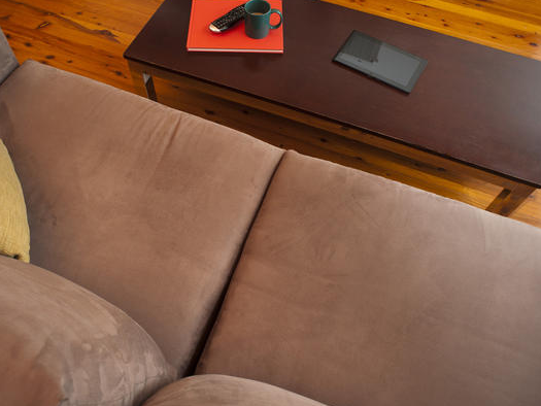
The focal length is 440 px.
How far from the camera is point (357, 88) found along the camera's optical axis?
1.36m

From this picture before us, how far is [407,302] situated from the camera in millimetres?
957

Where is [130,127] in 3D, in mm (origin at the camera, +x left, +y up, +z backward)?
(376, 203, -1157)

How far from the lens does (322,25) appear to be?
4.96 ft

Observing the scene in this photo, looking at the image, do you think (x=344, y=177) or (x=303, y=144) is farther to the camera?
(x=303, y=144)

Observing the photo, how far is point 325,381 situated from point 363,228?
0.35m

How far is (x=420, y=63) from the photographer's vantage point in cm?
141

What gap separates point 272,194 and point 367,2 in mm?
1549

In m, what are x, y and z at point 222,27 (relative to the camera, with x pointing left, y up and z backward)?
(0.16, 0.58, -1.43)

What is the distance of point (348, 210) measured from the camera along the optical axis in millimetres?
1067

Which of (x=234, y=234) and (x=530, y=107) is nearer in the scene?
(x=234, y=234)

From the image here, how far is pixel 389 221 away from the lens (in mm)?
1054

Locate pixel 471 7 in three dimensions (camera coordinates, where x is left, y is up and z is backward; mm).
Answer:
(-992, 969, -2215)

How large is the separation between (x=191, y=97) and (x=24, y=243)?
3.72ft

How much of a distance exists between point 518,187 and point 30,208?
1.27 m

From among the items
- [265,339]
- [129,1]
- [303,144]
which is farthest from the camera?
[129,1]

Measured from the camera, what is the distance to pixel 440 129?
1285mm

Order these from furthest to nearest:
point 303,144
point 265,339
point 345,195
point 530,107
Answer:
point 303,144 > point 530,107 > point 345,195 > point 265,339

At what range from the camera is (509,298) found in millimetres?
968

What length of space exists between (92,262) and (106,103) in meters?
0.47

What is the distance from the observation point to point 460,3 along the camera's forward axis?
223 centimetres

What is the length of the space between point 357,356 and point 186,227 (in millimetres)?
461

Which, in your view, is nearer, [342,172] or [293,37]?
[342,172]
